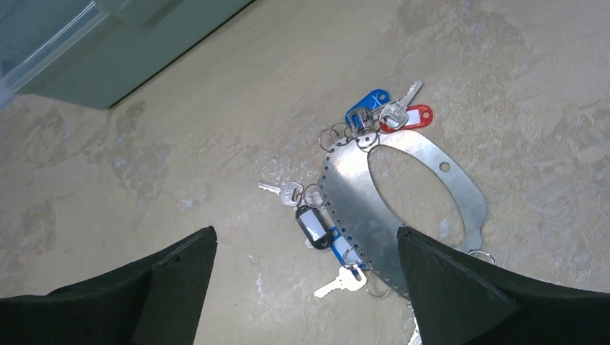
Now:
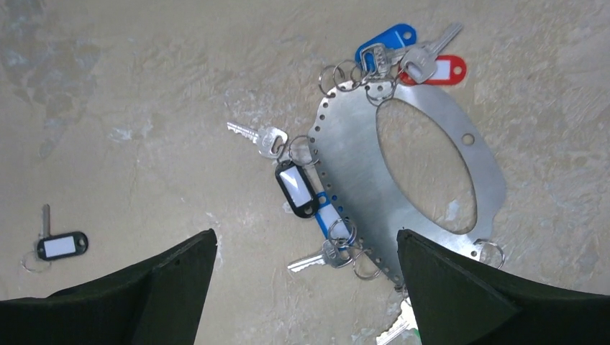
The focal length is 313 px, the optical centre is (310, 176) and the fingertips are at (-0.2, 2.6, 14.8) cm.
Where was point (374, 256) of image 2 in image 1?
[383, 275]
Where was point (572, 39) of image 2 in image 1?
[513, 75]
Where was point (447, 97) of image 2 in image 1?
[422, 136]
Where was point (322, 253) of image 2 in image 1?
[340, 278]
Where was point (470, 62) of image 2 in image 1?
[435, 107]
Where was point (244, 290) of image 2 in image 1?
[282, 319]
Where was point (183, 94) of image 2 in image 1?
[226, 167]
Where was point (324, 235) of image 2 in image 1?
[340, 262]
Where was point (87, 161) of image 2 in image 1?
[163, 226]
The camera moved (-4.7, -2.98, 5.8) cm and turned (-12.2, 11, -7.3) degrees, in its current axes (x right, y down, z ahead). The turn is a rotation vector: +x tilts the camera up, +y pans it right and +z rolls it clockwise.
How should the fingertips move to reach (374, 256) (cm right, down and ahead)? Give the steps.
In image 1: (383, 275)
Lens distortion: small
Corrected for the turn = (383, 275) rotated by (12.2, -11, 7.3) degrees = (312, 208)
Disparity in x = 312 - 374 = -62 px
Pixels from centre = 312 - 310 = 2 px
Depth = (focal length × move right - pixels from centre × move ahead) / disparity = (313 × (-4.7) - 2 × 5.8) / (-62) = (-1471.1 - 11.6) / (-62) = -1482.7 / (-62) = 23.9 cm
Right of the camera = (x - centre x) × depth / focal length = (374 - 310) × 23.9 / 313 = 4.9 cm
Down from the camera = (y - centre y) × depth / focal length = (256 - 176) × 23.9 / 313 = 6.1 cm
Offset = (right, down, depth) - fingertips = (4.9, 6.1, 23.9) - (-0.2, 2.6, 14.8) = (5.1, 3.5, 9.1) cm
Between the fingers? no
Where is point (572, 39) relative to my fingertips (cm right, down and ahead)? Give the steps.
In image 1: (513, 75)
Lens distortion: small
Corrected for the turn = (513, 75) rotated by (12.2, -11, 7.3) degrees = (463, 34)
Disparity in x = 463 - 572 = -109 px
Pixels from centre = 463 - 310 = 153 px
Depth = (focal length × move right - pixels from centre × move ahead) / disparity = (313 × (-4.7) - 153 × 5.8) / (-109) = (-1471.1 - 887.4) / (-109) = -2358.5 / (-109) = 21.6 cm
Right of the camera ≈ 18.3 cm
Down from the camera ≈ -9.7 cm
Offset = (right, down, depth) - fingertips = (18.3, -9.7, 21.6) - (-0.2, 2.6, 14.8) = (18.5, -12.3, 6.8) cm
Between the fingers? no
